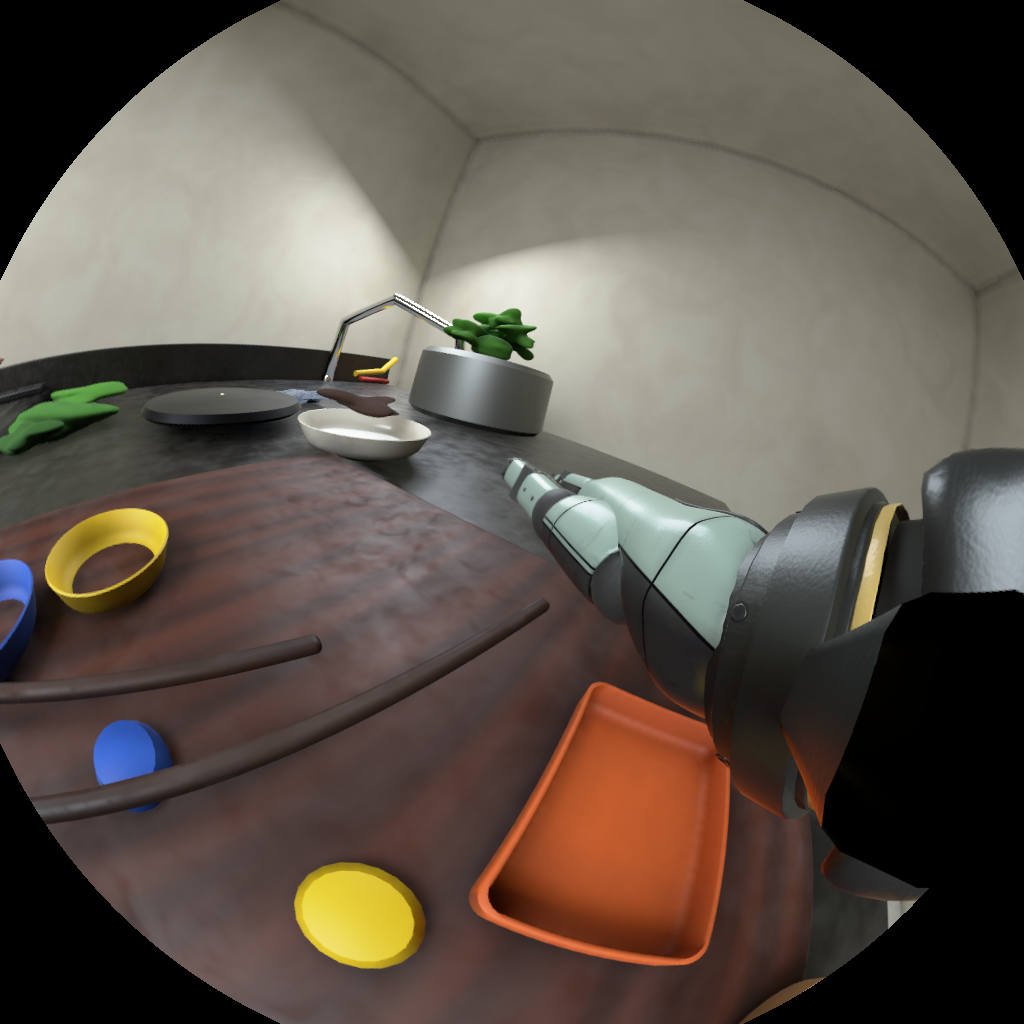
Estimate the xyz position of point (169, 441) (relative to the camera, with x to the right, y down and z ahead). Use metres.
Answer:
(-0.589, -0.121, 0.359)

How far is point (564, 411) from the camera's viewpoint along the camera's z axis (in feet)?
6.391

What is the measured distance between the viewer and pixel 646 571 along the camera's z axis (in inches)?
2.77

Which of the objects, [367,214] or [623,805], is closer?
[623,805]

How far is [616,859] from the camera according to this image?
0.263 feet

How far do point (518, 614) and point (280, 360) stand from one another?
1.655 metres

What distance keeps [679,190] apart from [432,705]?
2.587m

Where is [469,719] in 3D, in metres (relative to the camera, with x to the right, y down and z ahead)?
(-0.021, 0.101, 0.143)

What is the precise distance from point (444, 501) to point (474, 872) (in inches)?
16.30

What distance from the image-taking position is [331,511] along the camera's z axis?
288 mm

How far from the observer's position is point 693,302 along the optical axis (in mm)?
1449

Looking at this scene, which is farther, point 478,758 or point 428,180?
point 428,180

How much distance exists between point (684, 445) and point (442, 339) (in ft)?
5.830

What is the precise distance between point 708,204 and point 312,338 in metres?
2.577

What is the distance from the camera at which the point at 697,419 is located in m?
1.617

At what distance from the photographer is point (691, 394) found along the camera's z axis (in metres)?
1.599

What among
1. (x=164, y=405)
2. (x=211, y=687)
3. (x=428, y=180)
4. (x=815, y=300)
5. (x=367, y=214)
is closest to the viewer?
(x=211, y=687)

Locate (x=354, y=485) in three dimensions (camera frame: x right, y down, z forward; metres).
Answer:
(-0.179, -0.030, 0.356)

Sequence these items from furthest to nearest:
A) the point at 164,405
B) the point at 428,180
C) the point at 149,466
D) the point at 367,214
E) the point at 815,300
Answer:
the point at 428,180
the point at 367,214
the point at 815,300
the point at 164,405
the point at 149,466

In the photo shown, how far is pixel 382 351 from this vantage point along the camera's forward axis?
7.142ft

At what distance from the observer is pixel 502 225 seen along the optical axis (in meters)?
1.782

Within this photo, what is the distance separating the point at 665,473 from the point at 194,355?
2.358 m

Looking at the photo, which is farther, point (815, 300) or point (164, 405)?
point (815, 300)
